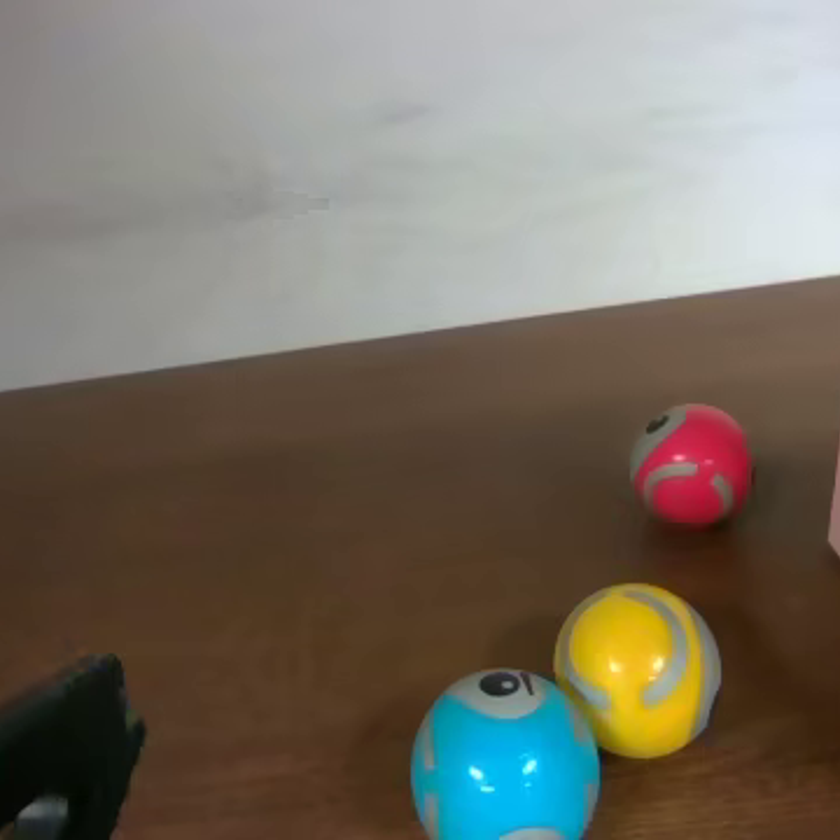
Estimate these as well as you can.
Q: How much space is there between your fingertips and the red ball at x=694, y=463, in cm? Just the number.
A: 26.8
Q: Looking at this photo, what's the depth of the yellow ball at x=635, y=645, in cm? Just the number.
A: 25.0
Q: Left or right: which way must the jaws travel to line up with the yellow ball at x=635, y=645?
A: right
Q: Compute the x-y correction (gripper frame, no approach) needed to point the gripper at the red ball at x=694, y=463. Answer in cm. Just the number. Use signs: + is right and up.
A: 8.8, -9.8
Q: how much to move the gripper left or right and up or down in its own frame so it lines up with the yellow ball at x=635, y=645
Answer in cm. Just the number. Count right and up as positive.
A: 4.4, -10.4
